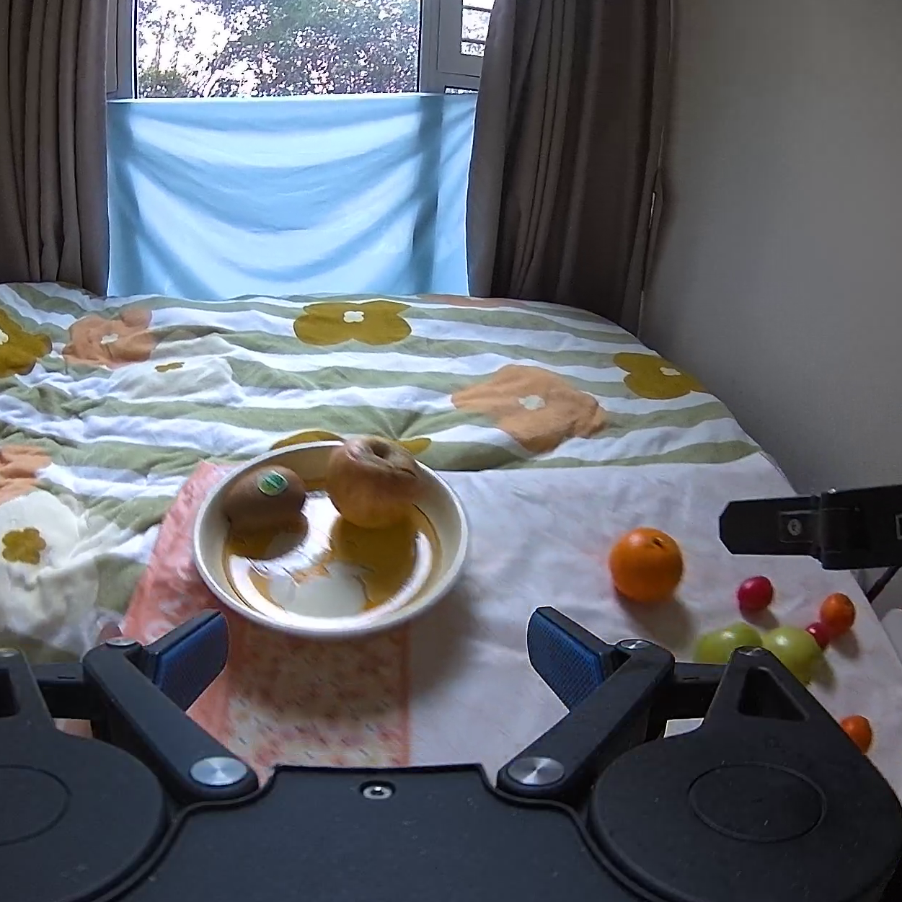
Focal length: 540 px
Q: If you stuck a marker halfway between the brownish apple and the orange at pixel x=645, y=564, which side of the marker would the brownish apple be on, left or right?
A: left
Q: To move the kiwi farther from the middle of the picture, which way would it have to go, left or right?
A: left
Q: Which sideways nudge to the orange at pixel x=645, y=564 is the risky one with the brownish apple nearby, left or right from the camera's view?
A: left
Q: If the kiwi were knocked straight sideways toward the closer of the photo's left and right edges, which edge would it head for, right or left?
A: left
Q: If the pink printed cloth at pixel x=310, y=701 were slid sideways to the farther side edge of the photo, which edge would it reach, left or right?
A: right
